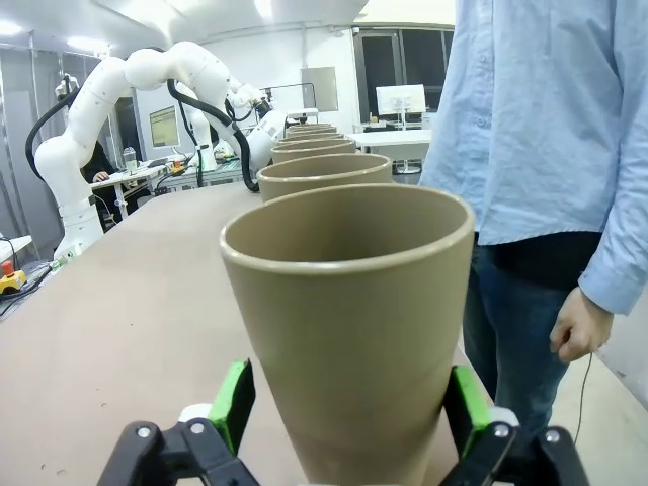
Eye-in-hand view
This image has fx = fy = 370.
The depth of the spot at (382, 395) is 0.3 feet.
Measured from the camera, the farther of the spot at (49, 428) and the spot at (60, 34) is the spot at (60, 34).
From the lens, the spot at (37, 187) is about 10.5 feet away.
